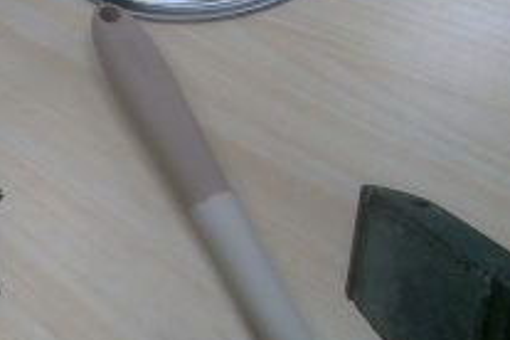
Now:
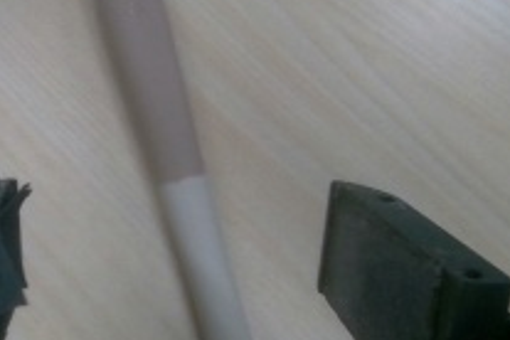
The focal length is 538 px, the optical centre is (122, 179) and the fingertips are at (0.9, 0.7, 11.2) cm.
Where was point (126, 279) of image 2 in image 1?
[175, 299]
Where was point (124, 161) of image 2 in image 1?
[153, 197]
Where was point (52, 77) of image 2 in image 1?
[78, 141]
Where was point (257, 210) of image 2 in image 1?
[291, 218]
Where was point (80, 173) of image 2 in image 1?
[115, 215]
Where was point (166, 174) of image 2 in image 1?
[194, 198]
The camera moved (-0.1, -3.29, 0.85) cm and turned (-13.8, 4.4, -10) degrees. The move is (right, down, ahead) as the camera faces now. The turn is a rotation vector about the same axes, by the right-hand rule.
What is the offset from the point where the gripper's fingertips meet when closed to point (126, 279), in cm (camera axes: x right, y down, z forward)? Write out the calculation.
Same point in image 1: (175, 299)
Lens distortion: small
With the camera's turn undone = (175, 299) rotated by (13.8, -4.4, 10) degrees = (123, 171)
Shift in y = 171 − 279 = -108 px
Pixels from centre = 171 − 179 = -8 px
Depth = (focal length × move down − pixels from centre × move ahead) / shift = (538 × (-3.29) − (-8) × 0.85) / (-108) = (-1770.02 − (-6.8)) / (-108) = -1763.22 / (-108) = 16.3 cm
Right of the camera = (x − centre x) × depth / focal length = (126 − 122) × 16.3 / 538 = 0.1 cm
Down from the camera = (y − centre y) × depth / focal length = (279 − 179) × 16.3 / 538 = 3.0 cm
Offset = (right, down, depth) − fingertips = (0.1, 3.0, 16.3) − (0.9, 0.7, 11.2) = (-0.8, 2.3, 5.1) cm
If I closed now, would that point be between the fingertips? no
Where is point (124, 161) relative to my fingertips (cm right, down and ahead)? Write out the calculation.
Same point in image 1: (153, 197)
Lens distortion: small
With the camera's turn undone = (153, 197) rotated by (13.8, -4.4, 10) degrees = (120, 68)
Shift in y = 68 − 161 = -93 px
Pixels from centre = 68 − 179 = -111 px
Depth = (focal length × move down − pixels from centre × move ahead) / shift = (538 × (-3.29) − (-111) × 0.85) / (-93) = (-1770.02 − (-94.35)) / (-93) = -1675.67 / (-93) = 18.0 cm
Right of the camera = (x − centre x) × depth / focal length = (124 − 122) × 18.0 / 538 = 0.1 cm
Down from the camera = (y − centre y) × depth / focal length = (161 − 179) × 18.0 / 538 = -0.6 cm
Offset = (right, down, depth) − fingertips = (0.1, -0.6, 18.0) − (0.9, 0.7, 11.2) = (-0.8, -1.3, 6.8) cm
If I closed now, would that point be between the fingertips? no
